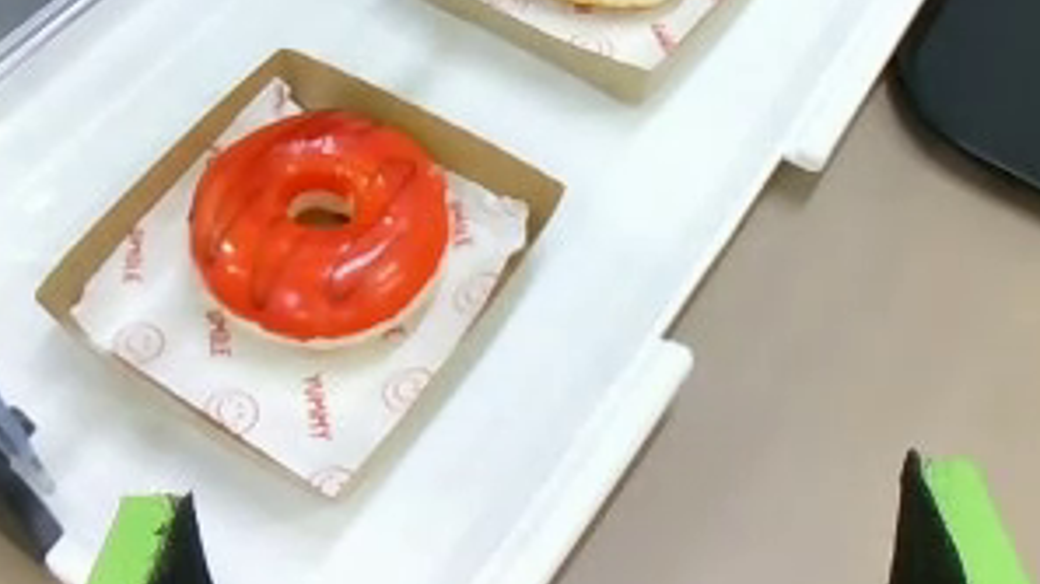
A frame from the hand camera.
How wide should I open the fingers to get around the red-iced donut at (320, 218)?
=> Best guess: 8.8 centimetres.
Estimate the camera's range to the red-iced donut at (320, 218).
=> Approximately 44.8 centimetres.
